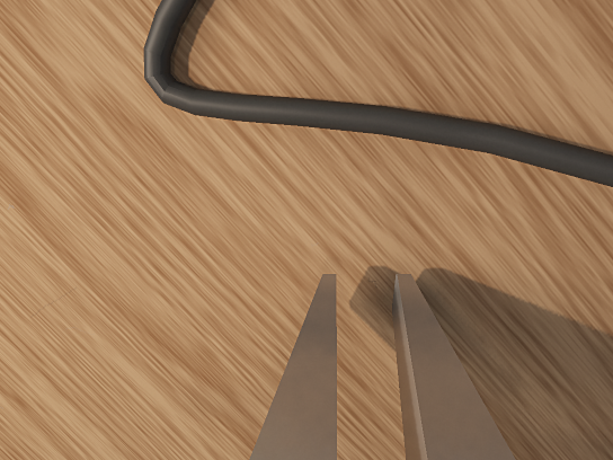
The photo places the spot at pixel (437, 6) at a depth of 10.1 centimeters.
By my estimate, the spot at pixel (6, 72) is 13.4 centimeters from the camera.
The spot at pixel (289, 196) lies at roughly 12.6 centimeters from the camera.
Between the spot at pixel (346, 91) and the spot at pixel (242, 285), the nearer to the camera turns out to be the spot at pixel (346, 91).
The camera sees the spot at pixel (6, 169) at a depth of 14.5 centimeters.
